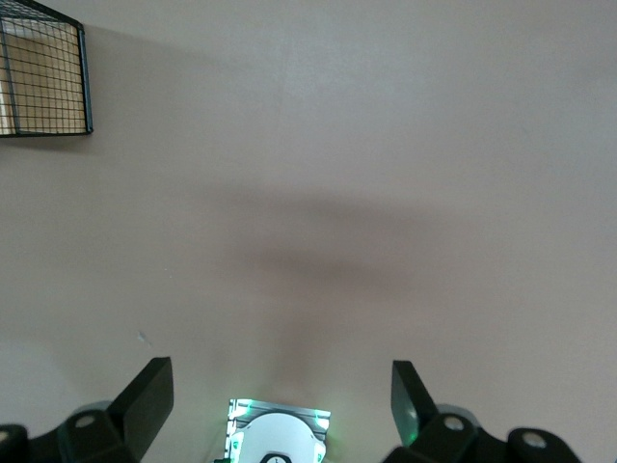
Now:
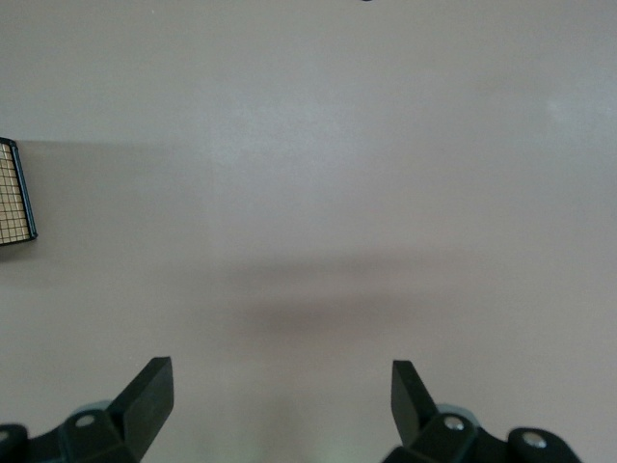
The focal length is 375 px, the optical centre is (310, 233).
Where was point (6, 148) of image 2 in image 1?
[73, 30]
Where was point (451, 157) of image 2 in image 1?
[530, 139]
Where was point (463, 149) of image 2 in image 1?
[545, 132]
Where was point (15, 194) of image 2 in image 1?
[77, 83]
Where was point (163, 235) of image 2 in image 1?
[218, 157]
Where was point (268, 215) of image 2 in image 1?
[328, 159]
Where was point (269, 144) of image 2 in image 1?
[346, 84]
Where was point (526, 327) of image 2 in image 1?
[550, 321]
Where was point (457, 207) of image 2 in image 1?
[520, 192]
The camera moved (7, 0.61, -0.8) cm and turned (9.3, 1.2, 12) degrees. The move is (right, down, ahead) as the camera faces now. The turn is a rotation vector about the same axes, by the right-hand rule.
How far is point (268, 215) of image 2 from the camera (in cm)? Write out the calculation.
Same point in image 1: (328, 159)
Lens distortion: small
Corrected for the turn = (328, 159) rotated by (-9.3, -1.2, -12) degrees = (311, 219)
Parallax in x = 311 − 268 = 43 px
Pixels from centre = 311 − 310 = 1 px
Depth = (focal length × move right − pixels from centre × move ahead) ÷ parallax = (375 × 7 − 1 × (-0.8)) ÷ 43 = (2625 − (-0.8)) ÷ 43 = 2625.8 ÷ 43 = 61.1 cm
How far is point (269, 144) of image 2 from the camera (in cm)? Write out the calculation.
Same point in image 1: (346, 84)
Lens distortion: small
Corrected for the turn = (346, 84) rotated by (-9.3, -1.2, -12) degrees = (313, 147)
Parallax in x = 313 − 269 = 44 px
Pixels from centre = 313 − 310 = 3 px
Depth = (focal length × move right − pixels from centre × move ahead) ÷ parallax = (375 × 7 − 3 × (-0.8)) ÷ 44 = (2625 − (-2.4)) ÷ 44 = 2627.4 ÷ 44 = 59.7 cm
